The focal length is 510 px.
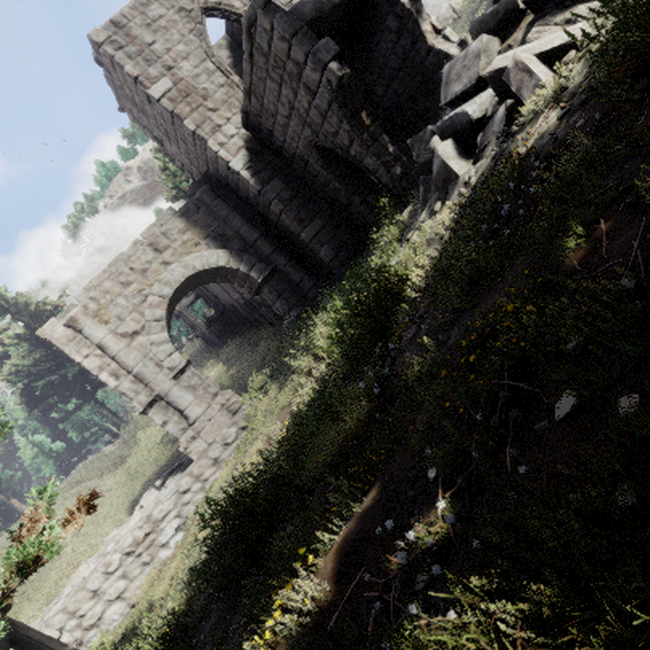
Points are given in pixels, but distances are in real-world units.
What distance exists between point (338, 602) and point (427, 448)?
3.13ft

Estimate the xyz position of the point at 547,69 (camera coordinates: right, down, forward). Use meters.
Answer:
(2.40, -2.74, 5.24)

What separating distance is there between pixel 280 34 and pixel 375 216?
5.30 meters

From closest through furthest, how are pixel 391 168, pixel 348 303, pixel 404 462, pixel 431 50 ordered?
pixel 404 462
pixel 348 303
pixel 391 168
pixel 431 50

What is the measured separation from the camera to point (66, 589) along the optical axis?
1823 centimetres

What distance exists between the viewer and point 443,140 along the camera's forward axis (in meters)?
7.71

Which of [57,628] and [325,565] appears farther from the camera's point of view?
[57,628]

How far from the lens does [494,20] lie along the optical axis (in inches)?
279

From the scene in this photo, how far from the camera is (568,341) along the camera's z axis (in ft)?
7.25

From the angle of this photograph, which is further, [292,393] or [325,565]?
[292,393]

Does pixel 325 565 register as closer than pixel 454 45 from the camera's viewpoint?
Yes

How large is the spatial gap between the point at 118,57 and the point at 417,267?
1300 cm

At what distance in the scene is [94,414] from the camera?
56189 millimetres

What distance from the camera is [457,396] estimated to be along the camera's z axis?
116 inches

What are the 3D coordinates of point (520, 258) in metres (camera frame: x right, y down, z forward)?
(1.30, -0.44, 3.27)

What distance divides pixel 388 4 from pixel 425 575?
520 inches

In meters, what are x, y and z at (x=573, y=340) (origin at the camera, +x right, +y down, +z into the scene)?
(1.07, 0.06, 2.10)

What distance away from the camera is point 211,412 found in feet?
55.1

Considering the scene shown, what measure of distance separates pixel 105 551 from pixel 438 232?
16565 mm

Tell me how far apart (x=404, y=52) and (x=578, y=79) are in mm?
9733

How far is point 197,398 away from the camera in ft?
56.5

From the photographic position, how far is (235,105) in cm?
1575

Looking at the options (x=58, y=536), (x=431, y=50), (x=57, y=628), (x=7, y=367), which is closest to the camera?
(x=58, y=536)
